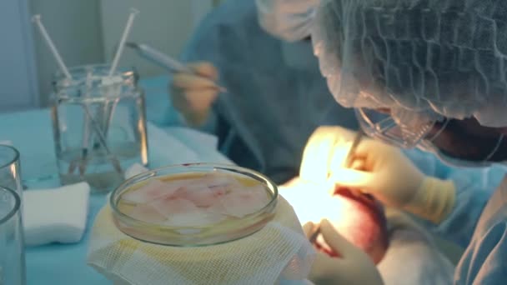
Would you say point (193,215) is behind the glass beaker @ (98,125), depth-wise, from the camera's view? no
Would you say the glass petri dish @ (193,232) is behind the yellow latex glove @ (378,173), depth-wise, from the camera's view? no
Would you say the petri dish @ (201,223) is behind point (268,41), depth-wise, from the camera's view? no
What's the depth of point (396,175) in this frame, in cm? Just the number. 76
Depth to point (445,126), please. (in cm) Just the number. 65
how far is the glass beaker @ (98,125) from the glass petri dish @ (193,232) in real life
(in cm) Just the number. 23
